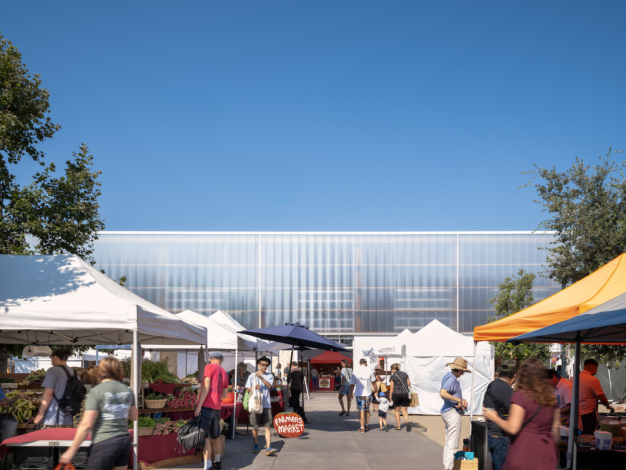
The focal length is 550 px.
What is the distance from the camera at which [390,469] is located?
30.2 feet

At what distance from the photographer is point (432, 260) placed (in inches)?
1781

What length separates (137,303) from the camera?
9523 mm

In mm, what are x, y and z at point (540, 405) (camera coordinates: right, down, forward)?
(1917, 1434, 4672)

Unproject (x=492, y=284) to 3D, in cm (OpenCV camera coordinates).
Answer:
(1435, 399, 4444)

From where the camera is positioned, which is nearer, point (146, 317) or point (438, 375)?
point (146, 317)

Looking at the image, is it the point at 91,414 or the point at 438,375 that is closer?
the point at 91,414

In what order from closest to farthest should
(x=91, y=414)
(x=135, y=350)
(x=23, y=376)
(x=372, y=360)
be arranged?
(x=91, y=414) → (x=135, y=350) → (x=23, y=376) → (x=372, y=360)

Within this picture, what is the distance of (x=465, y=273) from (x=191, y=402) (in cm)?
3741

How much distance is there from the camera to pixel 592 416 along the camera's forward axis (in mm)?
9039

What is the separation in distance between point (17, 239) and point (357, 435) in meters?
10.0

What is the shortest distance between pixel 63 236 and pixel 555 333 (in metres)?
12.7

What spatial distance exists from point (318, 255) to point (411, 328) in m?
9.52

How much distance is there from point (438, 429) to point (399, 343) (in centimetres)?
548

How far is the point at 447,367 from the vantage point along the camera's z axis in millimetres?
19672

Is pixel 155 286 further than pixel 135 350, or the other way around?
pixel 155 286

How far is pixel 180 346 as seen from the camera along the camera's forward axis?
56.0 ft

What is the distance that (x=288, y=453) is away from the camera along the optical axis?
10.8 meters

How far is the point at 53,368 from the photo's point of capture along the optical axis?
7402mm

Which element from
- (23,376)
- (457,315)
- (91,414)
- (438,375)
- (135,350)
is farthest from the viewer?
(457,315)

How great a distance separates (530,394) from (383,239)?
136 feet

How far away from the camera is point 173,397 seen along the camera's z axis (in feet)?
33.5

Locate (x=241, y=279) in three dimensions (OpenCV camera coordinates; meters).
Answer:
(-5.82, 3.62, 45.06)
